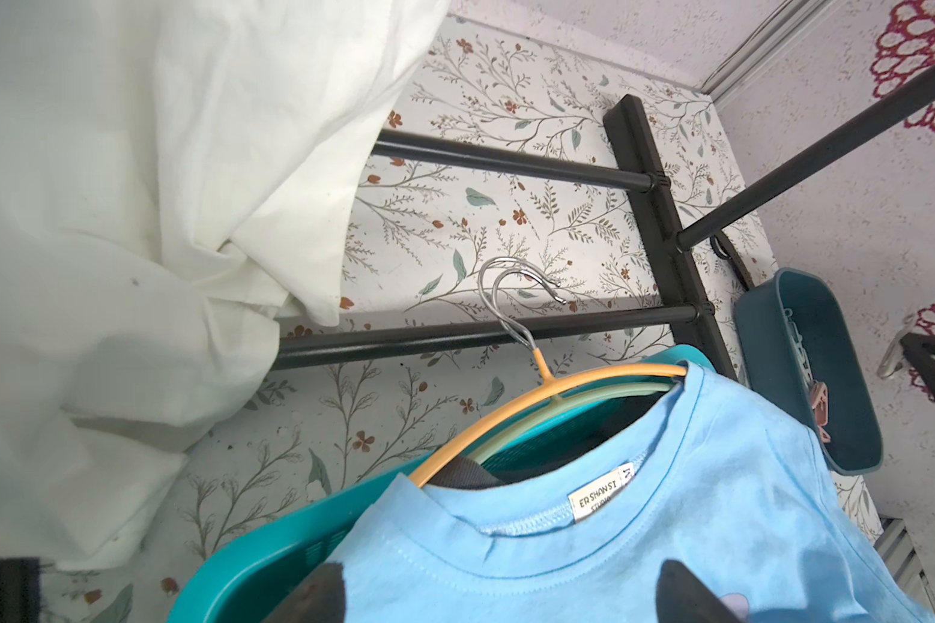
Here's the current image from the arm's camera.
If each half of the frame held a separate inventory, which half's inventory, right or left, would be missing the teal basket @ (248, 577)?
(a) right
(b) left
a
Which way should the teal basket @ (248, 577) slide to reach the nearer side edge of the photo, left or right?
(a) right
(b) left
b
